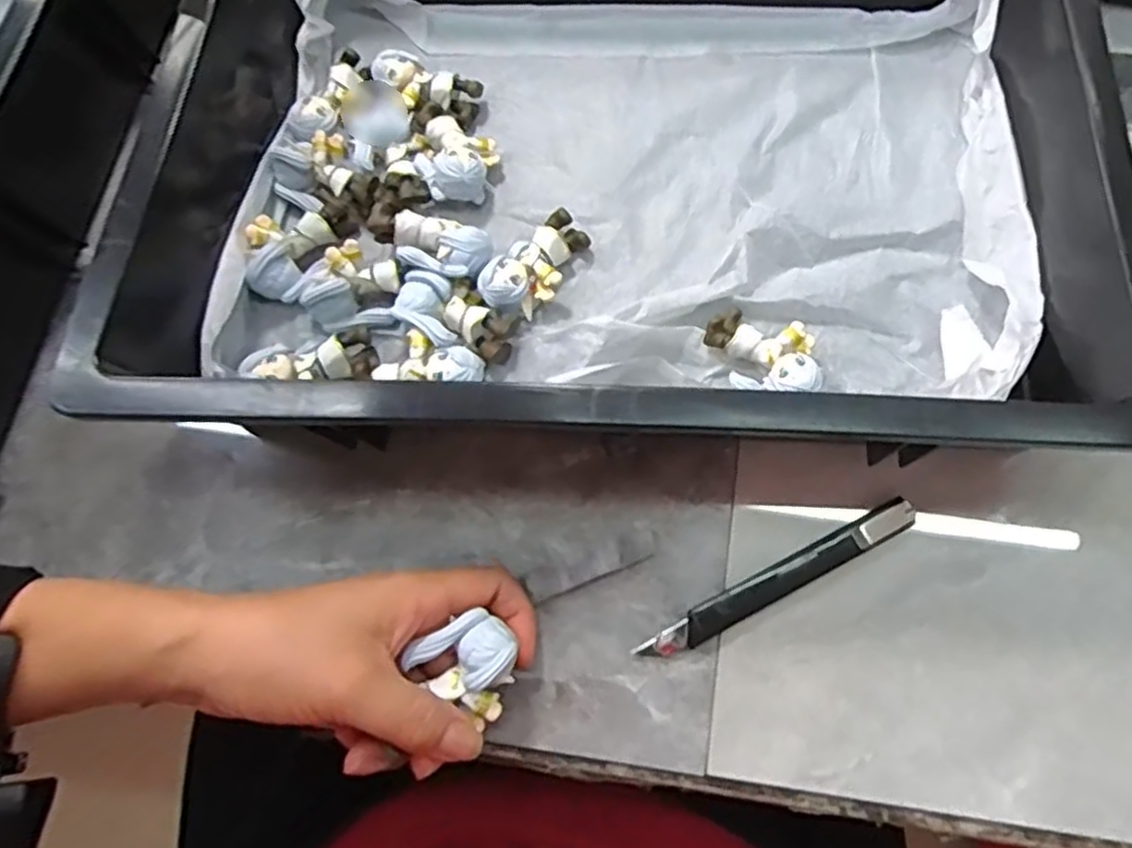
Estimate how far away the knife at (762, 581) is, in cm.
34.7
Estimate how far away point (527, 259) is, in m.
0.383
